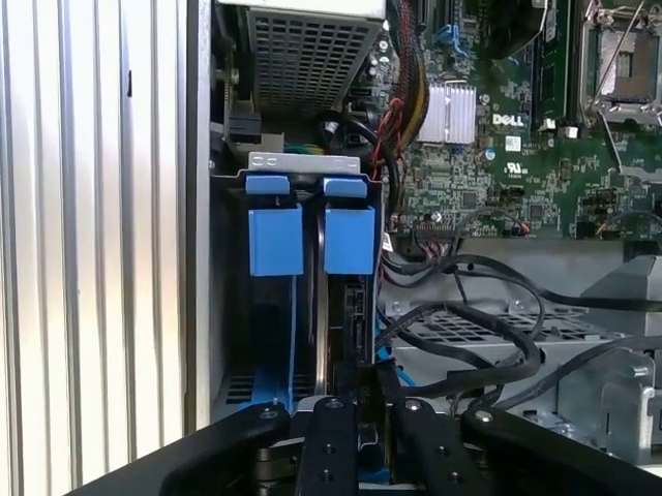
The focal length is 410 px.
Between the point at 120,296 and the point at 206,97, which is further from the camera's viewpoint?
the point at 120,296

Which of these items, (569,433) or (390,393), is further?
(569,433)

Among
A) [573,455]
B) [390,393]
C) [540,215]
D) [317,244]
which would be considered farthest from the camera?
[540,215]

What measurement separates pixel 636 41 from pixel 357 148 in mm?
273

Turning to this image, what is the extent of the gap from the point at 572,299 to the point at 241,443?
11.43 inches

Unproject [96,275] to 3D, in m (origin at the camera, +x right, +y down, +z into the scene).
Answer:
(-0.164, 0.015, 0.285)

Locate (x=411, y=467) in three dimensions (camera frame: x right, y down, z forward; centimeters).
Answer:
(1.8, 4.7, 8.9)

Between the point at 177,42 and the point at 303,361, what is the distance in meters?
0.243

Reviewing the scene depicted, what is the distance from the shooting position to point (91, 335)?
0.935 feet

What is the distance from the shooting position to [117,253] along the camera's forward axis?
0.941 feet

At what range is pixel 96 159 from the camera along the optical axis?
283mm

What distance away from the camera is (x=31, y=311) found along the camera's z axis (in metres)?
0.277

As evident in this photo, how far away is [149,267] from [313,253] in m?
0.170

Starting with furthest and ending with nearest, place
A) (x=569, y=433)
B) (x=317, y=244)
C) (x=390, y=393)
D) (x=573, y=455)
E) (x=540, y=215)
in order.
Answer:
1. (x=540, y=215)
2. (x=569, y=433)
3. (x=317, y=244)
4. (x=390, y=393)
5. (x=573, y=455)

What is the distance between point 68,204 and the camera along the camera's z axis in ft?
0.918

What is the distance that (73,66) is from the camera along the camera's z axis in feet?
0.912

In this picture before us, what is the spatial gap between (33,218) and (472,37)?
1.127 ft

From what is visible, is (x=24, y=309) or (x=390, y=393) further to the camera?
(x=24, y=309)

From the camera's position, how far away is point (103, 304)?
0.938 feet

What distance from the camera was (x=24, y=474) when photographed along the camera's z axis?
0.278 meters

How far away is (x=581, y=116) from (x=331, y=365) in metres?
0.303

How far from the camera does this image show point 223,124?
6.61 inches

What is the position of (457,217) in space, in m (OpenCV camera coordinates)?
(0.099, -0.028, 0.318)
